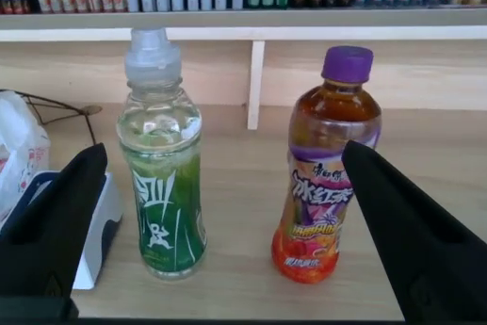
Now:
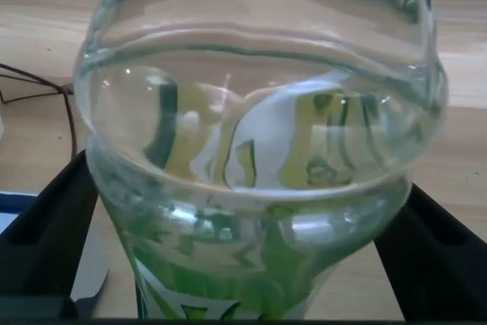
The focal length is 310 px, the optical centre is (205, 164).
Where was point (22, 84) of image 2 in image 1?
[53, 110]
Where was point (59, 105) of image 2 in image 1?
[82, 123]
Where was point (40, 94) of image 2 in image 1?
[67, 116]
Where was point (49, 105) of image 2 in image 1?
[75, 123]
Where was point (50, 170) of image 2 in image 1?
hidden
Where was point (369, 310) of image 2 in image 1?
[259, 223]
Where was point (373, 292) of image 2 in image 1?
[263, 216]
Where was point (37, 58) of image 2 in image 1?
[62, 90]
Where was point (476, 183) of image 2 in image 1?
hidden
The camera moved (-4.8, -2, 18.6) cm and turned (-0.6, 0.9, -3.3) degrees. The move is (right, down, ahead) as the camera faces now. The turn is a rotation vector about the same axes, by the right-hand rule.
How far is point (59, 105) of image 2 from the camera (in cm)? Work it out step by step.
Match in image 1: (82, 123)
Lens distortion: small
With the camera's turn undone = (82, 123) rotated by (0.6, -0.9, 3.3) degrees = (79, 112)
Disparity in x = 79 - 59 = 20 px
Pixels from centre = 79 - 205 = -126 px
Depth = (focal length * move right - pixels from centre * move ahead) / disparity = (310 * (-4.8) - (-126) * 18.6) / 20 = (-1488 - (-2343.6)) / 20 = 855.6 / 20 = 42.8 cm
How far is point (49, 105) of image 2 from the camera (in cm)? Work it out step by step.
Match in image 1: (75, 123)
Lens distortion: small
With the camera's turn undone = (75, 123) rotated by (0.6, -0.9, 3.3) degrees = (72, 112)
Disparity in x = 72 - 49 = 23 px
Pixels from centre = 72 - 205 = -133 px
Depth = (focal length * move right - pixels from centre * move ahead) / disparity = (310 * (-4.8) - (-133) * 18.6) / 23 = (-1488 - (-2473.8)) / 23 = 985.8 / 23 = 42.9 cm
